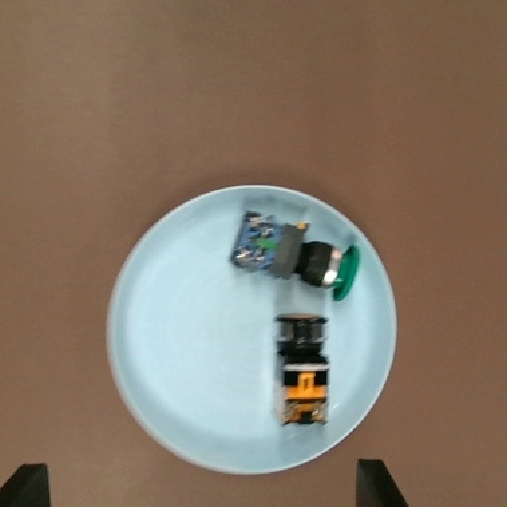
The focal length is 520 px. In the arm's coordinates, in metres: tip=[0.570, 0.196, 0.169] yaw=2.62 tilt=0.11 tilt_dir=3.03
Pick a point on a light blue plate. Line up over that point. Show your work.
Light blue plate: at (190, 327)
Going straight down, the gripper lands at: (197, 359)
Gap right in the picture: about -0.004 m
Gap up in the picture: about 0.022 m
Picture right, in the arm's axes = (cos(yaw), sin(yaw)) = (cos(2.62), sin(2.62)) = (-0.867, 0.498)
Picture up, in the arm's axes = (-sin(yaw), cos(yaw)) = (-0.498, -0.867)
Move = gap right * picture right + gap up * picture up = -0.004 * (-0.867, 0.498) + 0.022 * (-0.498, -0.867) = (-0.007, -0.021) m
Goal = tip + move = (0.570, 0.196) + (-0.007, -0.021) = (0.563, 0.175) m
Distance to move = sqrt((-0.007)^2 + (-0.021)^2) = 0.022 m
Lined up before the move (within 0.02 m)? 0.022 >= 0.02, so no
